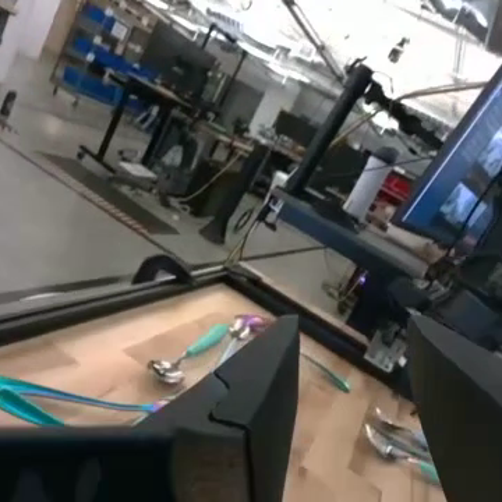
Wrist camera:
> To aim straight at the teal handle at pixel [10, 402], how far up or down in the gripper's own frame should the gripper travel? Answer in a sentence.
In the gripper frame, the vertical correction needed to align with the teal handle at pixel [10, 402] is 16.1 centimeters down.
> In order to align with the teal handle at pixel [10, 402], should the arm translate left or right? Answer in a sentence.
To line up with the teal handle at pixel [10, 402], the gripper must shift left.
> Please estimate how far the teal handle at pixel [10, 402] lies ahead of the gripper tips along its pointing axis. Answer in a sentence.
The gripper's remaining advance to be level with the teal handle at pixel [10, 402] is 17.8 centimeters.
